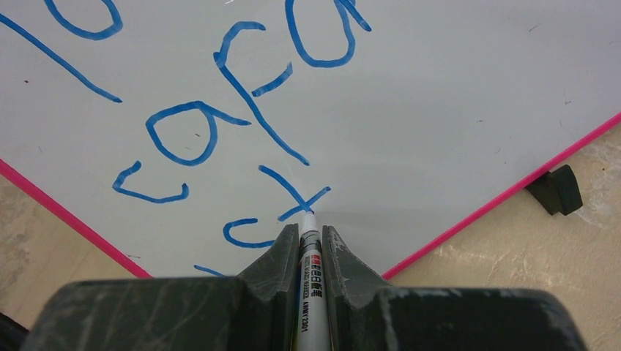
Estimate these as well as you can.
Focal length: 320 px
(1) Guess how far the spot at pixel (587, 172) is from the lens.
A: 46.7 centimetres B: 21.7 centimetres
Solution: B
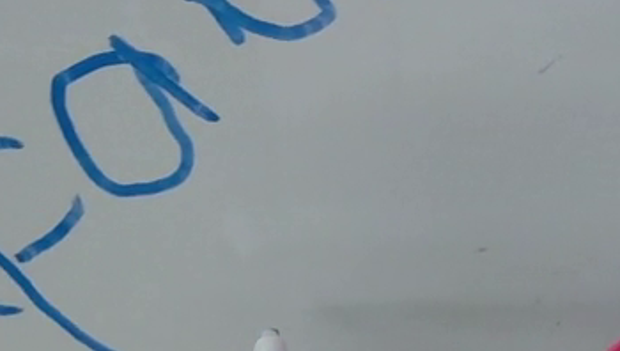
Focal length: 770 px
(2) Guess how far the spot at pixel (23, 234) is from the lens.
A: 19.1 centimetres B: 2.1 centimetres C: 9.2 centimetres D: 4.4 centimetres
Solution: A
